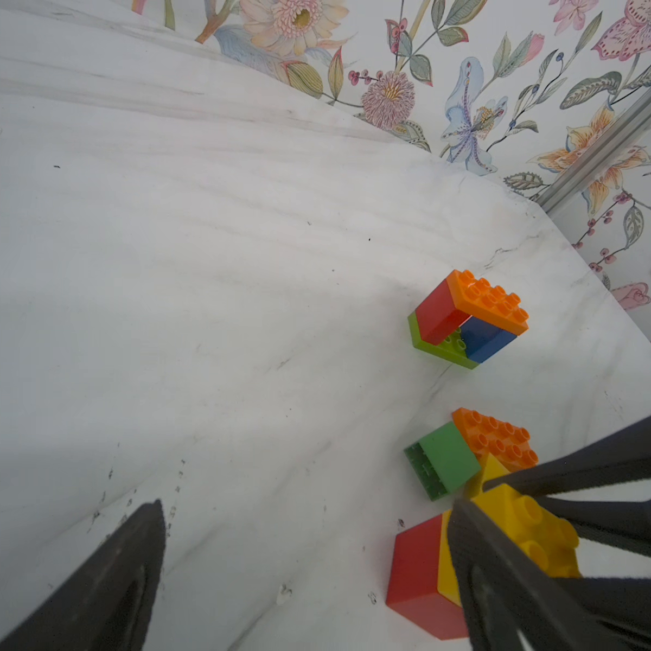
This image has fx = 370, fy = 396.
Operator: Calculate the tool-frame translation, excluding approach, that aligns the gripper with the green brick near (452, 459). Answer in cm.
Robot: Go 8.7 centimetres right and 8.3 centimetres down.
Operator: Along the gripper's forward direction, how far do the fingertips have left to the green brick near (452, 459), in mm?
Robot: About 98 millimetres along the axis.
